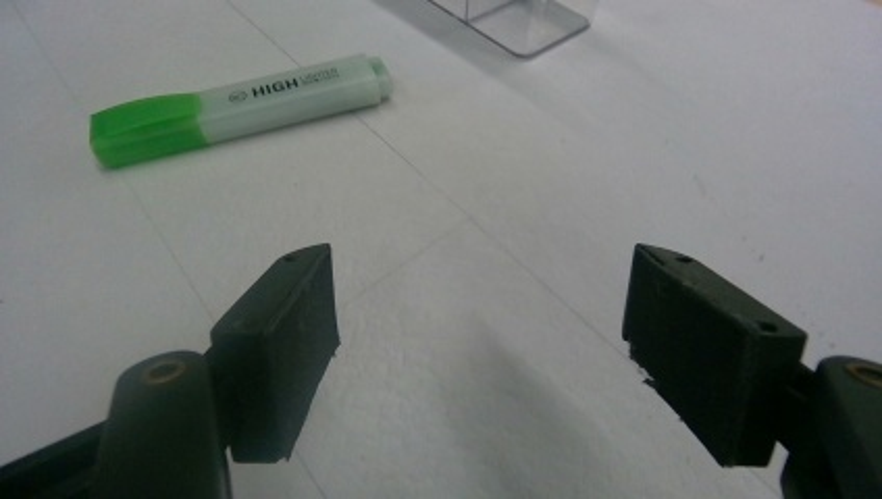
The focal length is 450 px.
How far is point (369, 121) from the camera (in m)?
0.200
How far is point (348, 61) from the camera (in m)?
0.199
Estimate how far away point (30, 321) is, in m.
0.145
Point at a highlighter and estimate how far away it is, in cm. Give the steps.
Location: (154, 127)
Edges: (90, 142), (388, 72)
Apparent span = √((388 − 90)² + (142 − 72)²) = 306 px
True span ≈ 12.1 cm
Distance from the camera = focal length × true span / apparent span = 450 × 12.1 / 306 = 17.8 cm
